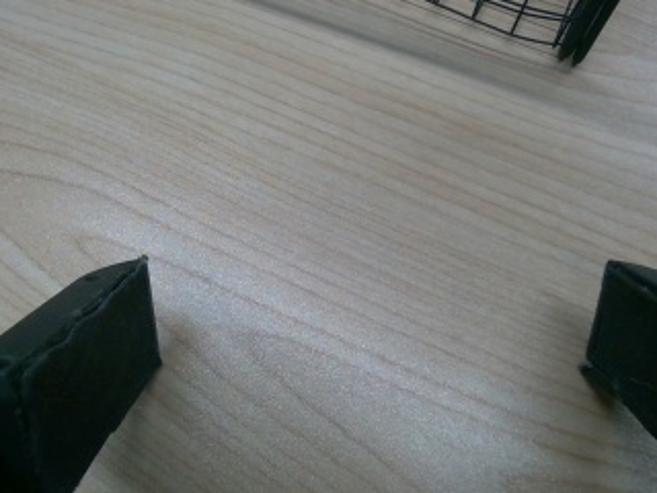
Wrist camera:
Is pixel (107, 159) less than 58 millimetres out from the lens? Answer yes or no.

No.

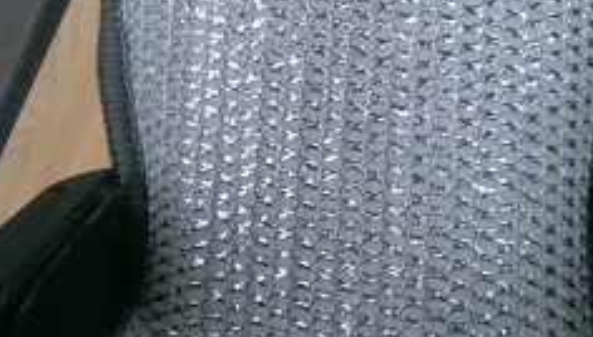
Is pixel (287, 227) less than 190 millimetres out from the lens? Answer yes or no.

Yes.

